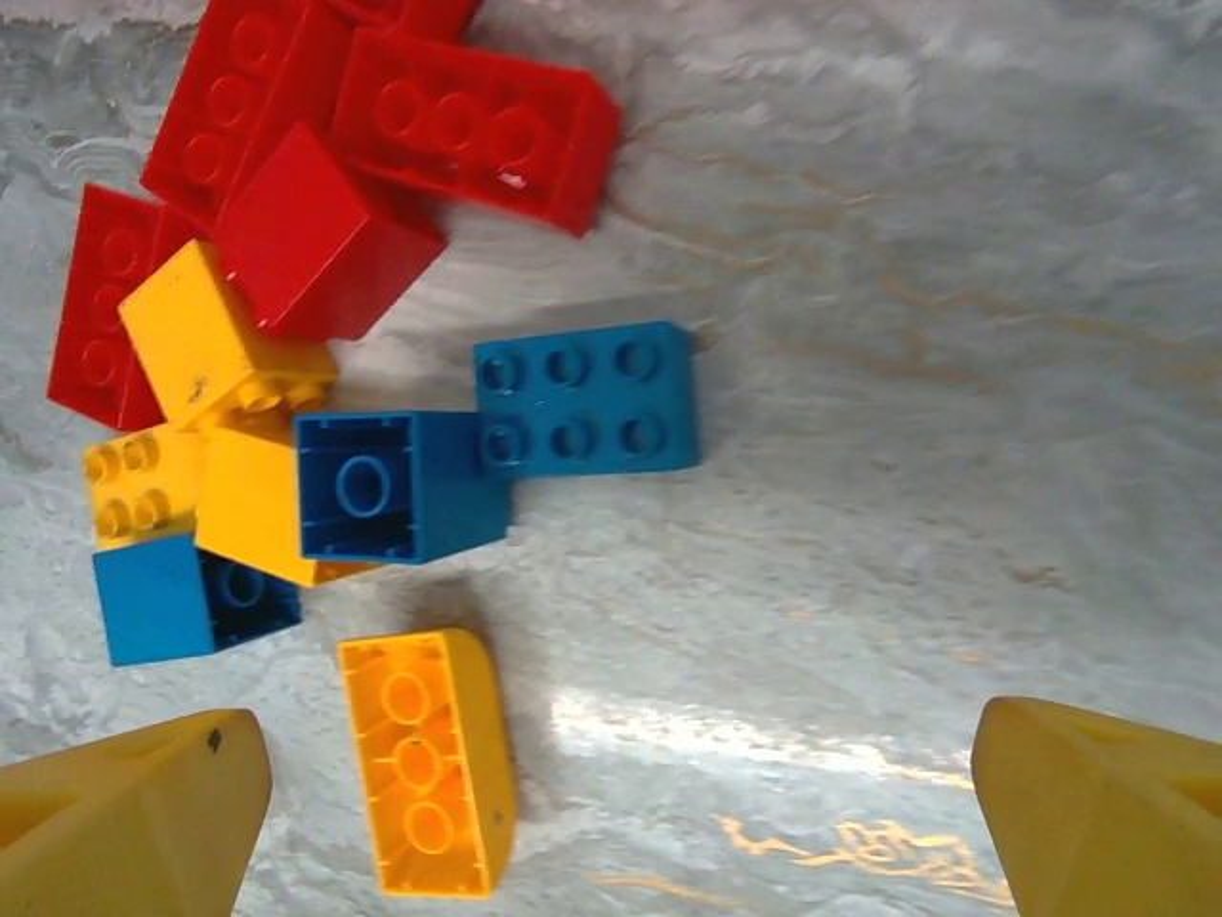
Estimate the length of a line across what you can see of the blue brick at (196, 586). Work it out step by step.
True span: about 3.1 cm
Opposite edges: (186, 533), (209, 653)
Span in pixels = sqrt((209 - 186)^2 + (653 - 533)^2) = 122 px
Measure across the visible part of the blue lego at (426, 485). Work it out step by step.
True span: about 4.6 cm
Opposite edges: (300, 489), (506, 484)
Span in pixels = sqrt((506 - 300)^2 + (489 - 484)^2) = 206 px
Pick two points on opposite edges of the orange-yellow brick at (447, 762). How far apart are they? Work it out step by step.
True span: about 3.6 cm
Opposite edges: (363, 778), (507, 752)
Span in pixels = sqrt((507 - 363)^2 + (778 - 752)^2) = 146 px
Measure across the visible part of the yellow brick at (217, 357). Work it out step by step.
True span: about 4.6 cm
Opposite edges: (140, 289), (271, 405)
Span in pixels = sqrt((271 - 140)^2 + (405 - 289)^2) = 175 px
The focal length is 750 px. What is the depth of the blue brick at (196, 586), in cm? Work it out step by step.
Distance = focal length * true span / span in pixels = 750 * 3.1 / 122 = 19.1 cm
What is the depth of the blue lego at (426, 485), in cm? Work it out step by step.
Distance = focal length * true span / span in pixels = 750 * 4.6 / 206 = 16.7 cm
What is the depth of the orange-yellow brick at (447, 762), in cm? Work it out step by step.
Distance = focal length * true span / span in pixels = 750 * 3.6 / 146 = 18.5 cm
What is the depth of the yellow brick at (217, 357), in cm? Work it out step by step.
Distance = focal length * true span / span in pixels = 750 * 4.6 / 175 = 19.7 cm
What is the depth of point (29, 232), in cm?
25.0
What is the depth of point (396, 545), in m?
0.159
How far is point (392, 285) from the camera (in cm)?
19.3
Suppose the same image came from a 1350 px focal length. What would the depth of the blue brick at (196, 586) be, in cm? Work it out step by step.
Distance = focal length * true span / span in pixels = 1350 * 3.1 / 122 = 34.3 cm
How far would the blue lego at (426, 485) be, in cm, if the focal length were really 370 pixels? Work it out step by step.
Distance = focal length * true span / span in pixels = 370 * 4.6 / 206 = 8.3 cm
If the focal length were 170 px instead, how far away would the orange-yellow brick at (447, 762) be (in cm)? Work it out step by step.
Distance = focal length * true span / span in pixels = 170 * 3.6 / 146 = 4.2 cm
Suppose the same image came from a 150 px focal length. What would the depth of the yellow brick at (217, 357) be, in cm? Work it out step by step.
Distance = focal length * true span / span in pixels = 150 * 4.6 / 175 = 3.9 cm
